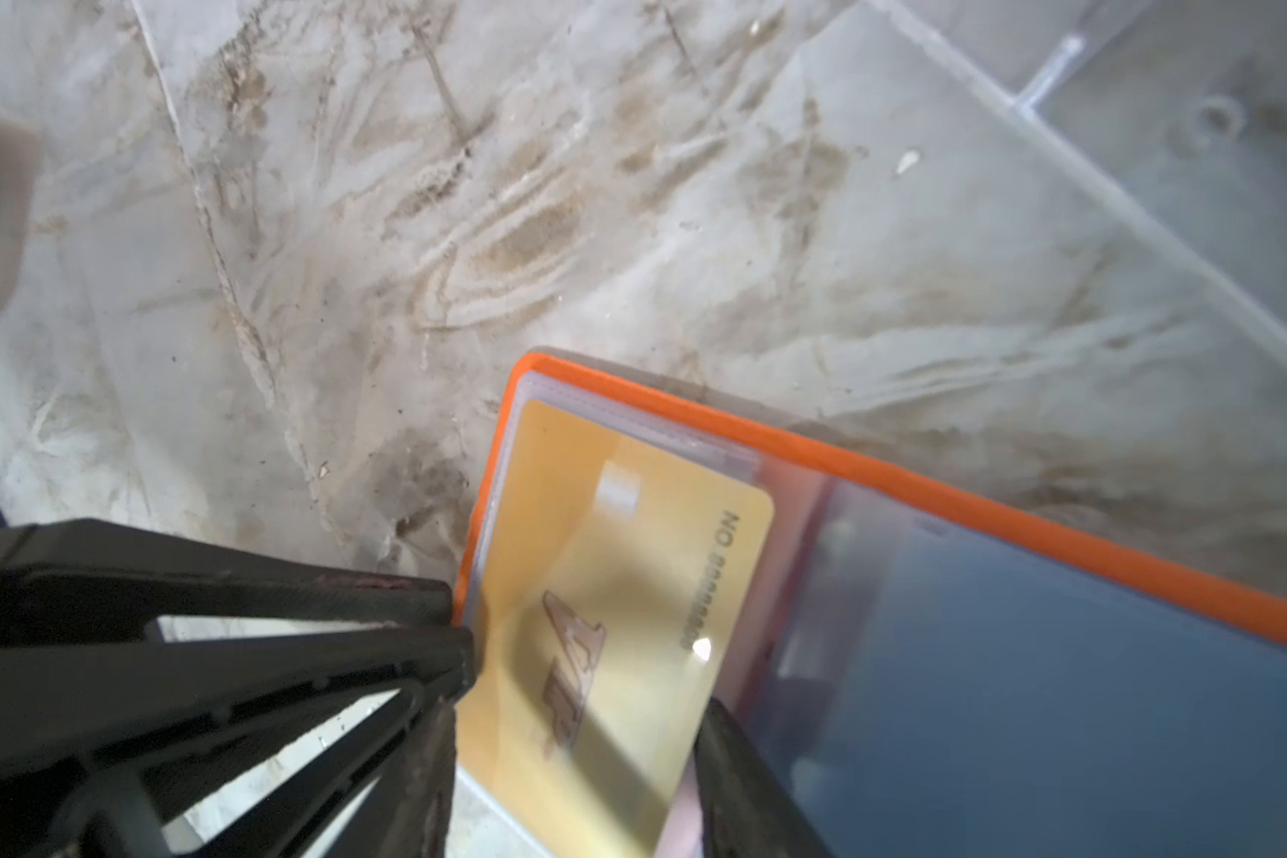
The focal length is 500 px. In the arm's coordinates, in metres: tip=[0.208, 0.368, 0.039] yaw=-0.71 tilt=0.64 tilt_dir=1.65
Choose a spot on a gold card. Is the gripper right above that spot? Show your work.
Gold card: pixel (626, 541)
Spot straight below the gripper: (589, 708)
Offset right in the image ≈ 0.007 m
Offset up in the image ≈ 0.033 m
Image right, in the arm's axes = (cos(yaw), sin(yaw)) = (cos(-0.71), sin(-0.71)) = (0.758, -0.652)
Image up, in the arm's axes = (-sin(yaw), cos(yaw)) = (0.652, 0.758)
Move = offset right * image right + offset up * image up = 0.007 * (0.758, -0.652) + 0.033 * (0.652, 0.758) = (0.027, 0.020) m
Goal = tip + move = (0.208, 0.368) + (0.027, 0.020) = (0.235, 0.388) m
Length of the move = sqrt(0.027^2 + 0.020^2) = 0.034 m
Lined up (within 0.02 m)? 0.034 >= 0.02, so no
